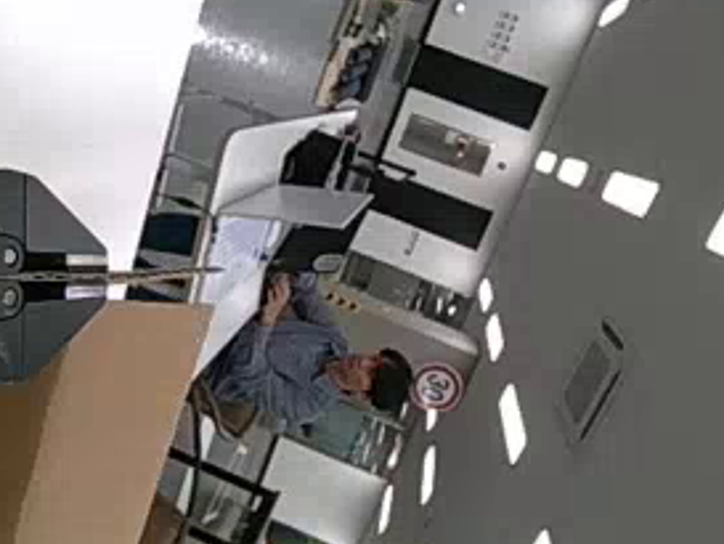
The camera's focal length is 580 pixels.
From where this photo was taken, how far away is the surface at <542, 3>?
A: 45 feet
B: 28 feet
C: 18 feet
B: 28 feet
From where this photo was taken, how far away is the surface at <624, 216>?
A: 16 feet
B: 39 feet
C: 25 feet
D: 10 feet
A: 16 feet
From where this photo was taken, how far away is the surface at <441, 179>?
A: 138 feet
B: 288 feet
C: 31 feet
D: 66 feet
C: 31 feet
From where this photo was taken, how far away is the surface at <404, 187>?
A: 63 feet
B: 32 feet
B: 32 feet
